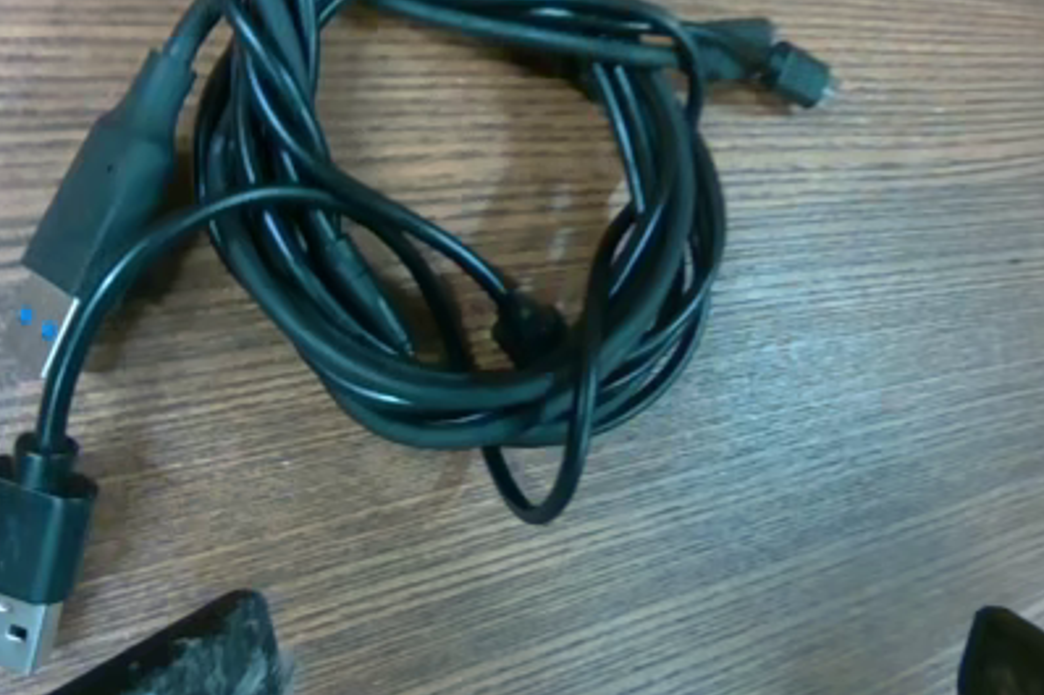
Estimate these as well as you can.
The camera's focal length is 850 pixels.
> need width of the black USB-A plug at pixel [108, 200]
Probably around 0.013 meters.
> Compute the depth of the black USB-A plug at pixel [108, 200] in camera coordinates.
Roughly 0.118 meters.
